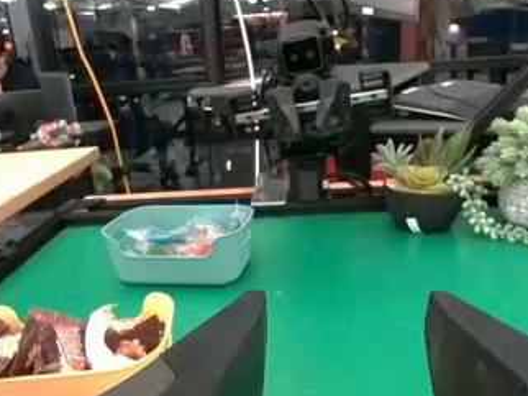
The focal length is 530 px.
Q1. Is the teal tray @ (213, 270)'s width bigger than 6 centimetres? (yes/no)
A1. Yes

